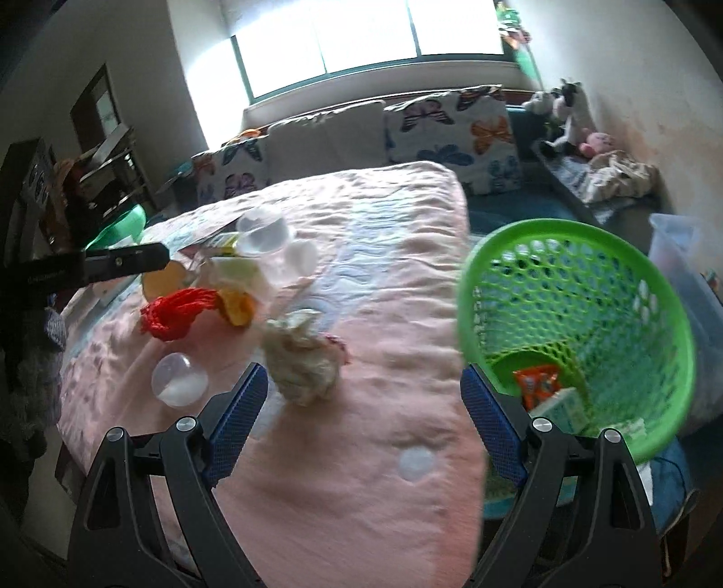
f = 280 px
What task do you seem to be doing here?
You seem to be tidying up, probably picking loose items off the cloth and putting them in the basket.
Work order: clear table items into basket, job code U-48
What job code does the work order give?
The work order gives job code U-48.
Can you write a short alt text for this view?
A gripper reaches over a cluttered, cloth-covered surface in a living space, with a sofa and a bright window behind.
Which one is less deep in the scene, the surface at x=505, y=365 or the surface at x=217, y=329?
The surface at x=217, y=329.
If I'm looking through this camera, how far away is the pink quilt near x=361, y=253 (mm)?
Around 322 mm.
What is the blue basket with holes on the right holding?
The basket on the right is green, not blue, and it holds a few items including a red-orange packet.
